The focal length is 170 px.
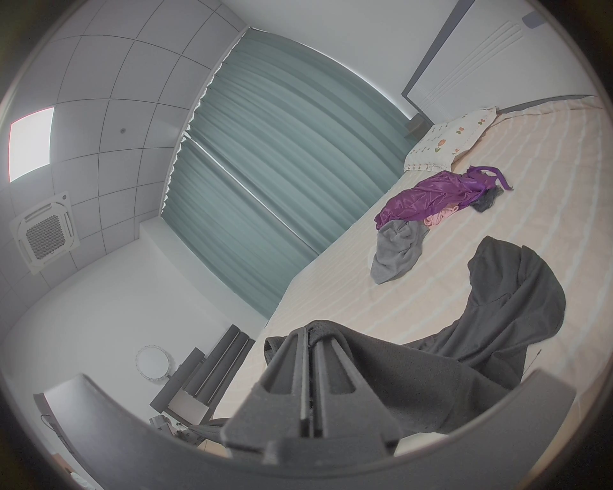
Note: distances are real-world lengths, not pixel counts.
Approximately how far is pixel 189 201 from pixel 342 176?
7.288ft

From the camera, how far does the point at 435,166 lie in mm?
638

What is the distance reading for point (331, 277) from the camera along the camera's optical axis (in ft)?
2.94

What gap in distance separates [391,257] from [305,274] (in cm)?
107.5

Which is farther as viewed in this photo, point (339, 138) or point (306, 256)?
point (306, 256)

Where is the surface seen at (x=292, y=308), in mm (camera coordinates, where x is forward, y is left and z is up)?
(1042, 90, -409)

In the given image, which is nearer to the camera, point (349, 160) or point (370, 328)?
point (370, 328)

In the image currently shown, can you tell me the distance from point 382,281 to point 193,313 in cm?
281.7

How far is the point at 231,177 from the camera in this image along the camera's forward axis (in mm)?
1837

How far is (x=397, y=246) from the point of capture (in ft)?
1.46

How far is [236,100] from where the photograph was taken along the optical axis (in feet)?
4.69

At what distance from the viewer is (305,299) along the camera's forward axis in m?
0.97

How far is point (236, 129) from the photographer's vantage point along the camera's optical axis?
157.9 cm

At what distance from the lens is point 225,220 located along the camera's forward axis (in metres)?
2.11

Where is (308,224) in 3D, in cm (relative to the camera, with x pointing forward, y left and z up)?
(183.3, -2.8, 23.0)

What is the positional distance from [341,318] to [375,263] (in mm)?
218

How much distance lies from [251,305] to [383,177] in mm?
2691

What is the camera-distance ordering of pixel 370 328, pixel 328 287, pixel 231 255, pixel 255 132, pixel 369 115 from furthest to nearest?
pixel 231 255 > pixel 255 132 > pixel 369 115 > pixel 328 287 > pixel 370 328

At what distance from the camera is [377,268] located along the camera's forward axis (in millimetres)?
505

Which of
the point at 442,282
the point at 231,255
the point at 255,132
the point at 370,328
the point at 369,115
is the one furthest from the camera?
the point at 231,255

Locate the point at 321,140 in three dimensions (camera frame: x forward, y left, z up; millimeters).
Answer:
(1448, -146, 1027)

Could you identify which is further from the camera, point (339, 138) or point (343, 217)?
point (343, 217)

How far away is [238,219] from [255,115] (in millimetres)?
1273
